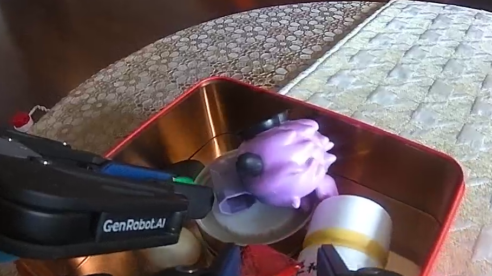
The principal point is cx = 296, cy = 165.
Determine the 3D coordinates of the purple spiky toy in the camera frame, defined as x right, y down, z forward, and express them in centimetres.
(0.3, 0.1, 20.0)
